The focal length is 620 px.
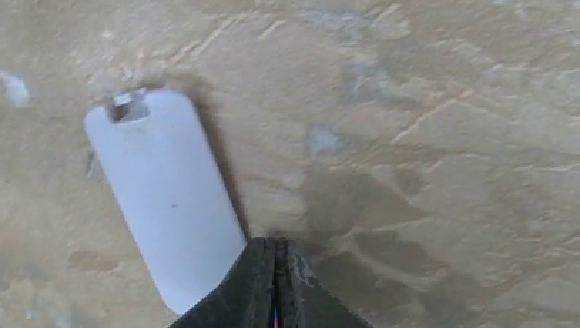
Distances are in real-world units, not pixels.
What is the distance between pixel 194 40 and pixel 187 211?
0.137 ft

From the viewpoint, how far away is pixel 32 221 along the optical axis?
16.4 centimetres

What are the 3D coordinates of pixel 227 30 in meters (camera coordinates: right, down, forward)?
(-0.014, -0.029, 0.135)

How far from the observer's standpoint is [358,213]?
146 mm

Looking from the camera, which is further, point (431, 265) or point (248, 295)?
point (431, 265)

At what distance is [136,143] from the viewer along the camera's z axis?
5.78 inches

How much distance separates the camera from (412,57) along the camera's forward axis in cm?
13.0

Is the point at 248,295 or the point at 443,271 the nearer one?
the point at 248,295

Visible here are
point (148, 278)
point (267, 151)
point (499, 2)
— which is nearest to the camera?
point (499, 2)

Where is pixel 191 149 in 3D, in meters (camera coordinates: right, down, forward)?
(-0.023, -0.004, 0.145)

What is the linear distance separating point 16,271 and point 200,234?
5.9 centimetres

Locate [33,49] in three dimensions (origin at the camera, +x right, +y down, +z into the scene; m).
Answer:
(-0.061, -0.027, 0.145)

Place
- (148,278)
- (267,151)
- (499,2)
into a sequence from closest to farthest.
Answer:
(499,2), (267,151), (148,278)

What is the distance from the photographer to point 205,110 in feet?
0.469

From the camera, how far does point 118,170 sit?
15.1cm

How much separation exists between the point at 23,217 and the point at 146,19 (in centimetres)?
6.7

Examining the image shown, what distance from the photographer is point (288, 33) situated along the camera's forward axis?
0.435ft

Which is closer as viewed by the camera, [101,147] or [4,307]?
[101,147]

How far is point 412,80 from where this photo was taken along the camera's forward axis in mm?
132

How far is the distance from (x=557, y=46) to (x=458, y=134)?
0.088 ft

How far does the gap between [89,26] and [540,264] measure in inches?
4.61

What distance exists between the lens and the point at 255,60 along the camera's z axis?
136 mm

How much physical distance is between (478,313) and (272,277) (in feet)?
0.204
